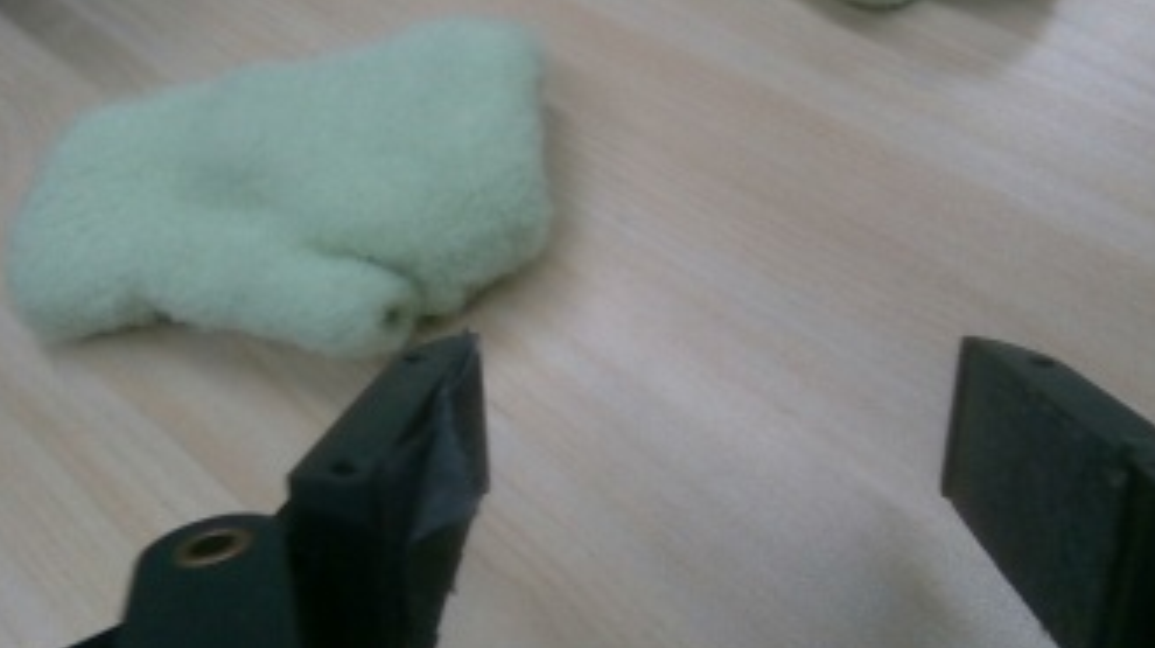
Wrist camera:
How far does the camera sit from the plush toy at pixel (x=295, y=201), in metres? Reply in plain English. From where the picture was taken, the plush toy at pixel (x=295, y=201) is about 0.146 metres away.
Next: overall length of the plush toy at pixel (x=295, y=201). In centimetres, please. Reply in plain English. The span of the plush toy at pixel (x=295, y=201) along its longest direction is 10.9 centimetres.
